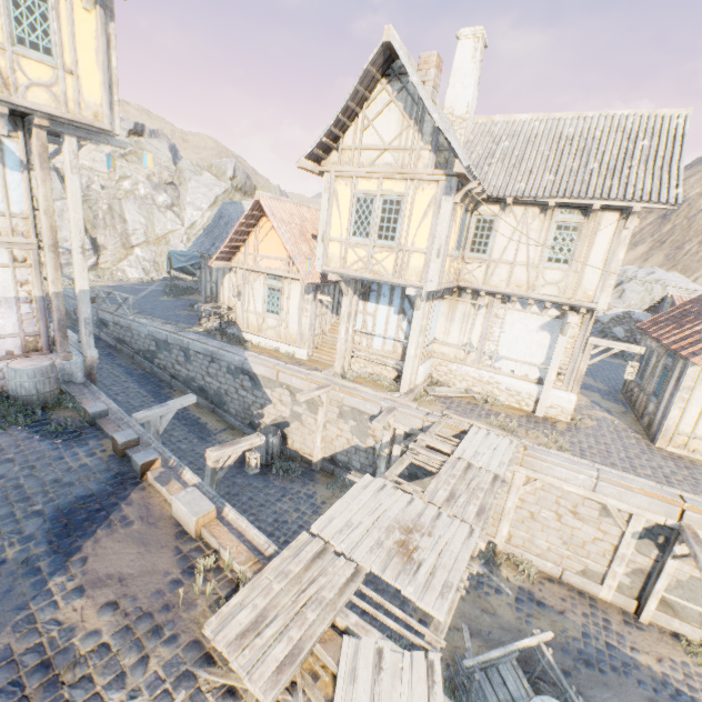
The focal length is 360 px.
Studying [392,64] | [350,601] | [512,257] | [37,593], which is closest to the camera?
[37,593]

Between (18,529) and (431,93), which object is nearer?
(18,529)

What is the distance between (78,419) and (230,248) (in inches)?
347

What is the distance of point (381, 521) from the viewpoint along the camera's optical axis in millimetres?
6488

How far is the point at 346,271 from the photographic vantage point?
11.3 meters

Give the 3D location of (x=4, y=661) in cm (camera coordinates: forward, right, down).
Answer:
(405, -393, 352)

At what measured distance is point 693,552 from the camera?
7653 mm

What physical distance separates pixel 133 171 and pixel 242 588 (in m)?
48.0

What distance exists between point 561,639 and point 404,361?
8580 millimetres

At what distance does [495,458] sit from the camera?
357 inches

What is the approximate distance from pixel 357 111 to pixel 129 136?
46406mm

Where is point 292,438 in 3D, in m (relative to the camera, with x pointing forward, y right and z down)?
(13.94, -2.29, 3.41)

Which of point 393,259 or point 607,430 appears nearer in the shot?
point 393,259

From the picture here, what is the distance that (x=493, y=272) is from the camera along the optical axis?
1220 centimetres

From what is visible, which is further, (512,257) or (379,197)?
(512,257)

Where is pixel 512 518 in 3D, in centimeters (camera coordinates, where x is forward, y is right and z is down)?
(1048, 474, 490)

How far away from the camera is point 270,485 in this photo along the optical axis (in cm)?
1223

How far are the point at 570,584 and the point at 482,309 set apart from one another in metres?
8.76

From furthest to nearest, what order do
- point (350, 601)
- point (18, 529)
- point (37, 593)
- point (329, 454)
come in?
point (329, 454)
point (350, 601)
point (18, 529)
point (37, 593)

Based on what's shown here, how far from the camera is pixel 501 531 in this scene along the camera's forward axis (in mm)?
10592

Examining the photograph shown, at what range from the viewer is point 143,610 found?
4.76m

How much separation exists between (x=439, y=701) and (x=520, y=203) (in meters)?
12.3

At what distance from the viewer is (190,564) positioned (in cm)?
547
